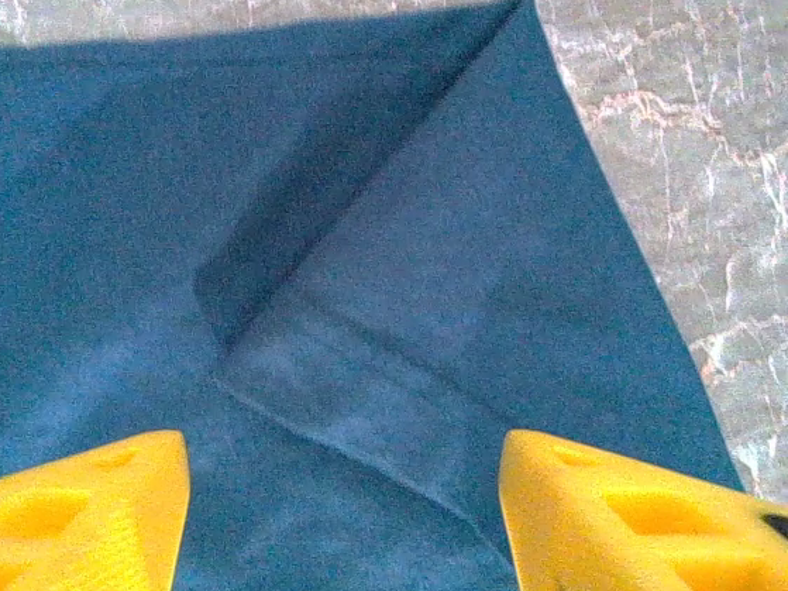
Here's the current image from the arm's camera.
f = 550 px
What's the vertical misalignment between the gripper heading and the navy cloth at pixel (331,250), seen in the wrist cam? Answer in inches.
up 0.7 inches
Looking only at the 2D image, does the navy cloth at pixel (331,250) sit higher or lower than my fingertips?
higher
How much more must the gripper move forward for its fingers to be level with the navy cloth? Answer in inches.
about 1.7 inches
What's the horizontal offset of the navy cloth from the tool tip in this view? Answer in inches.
left 0.1 inches
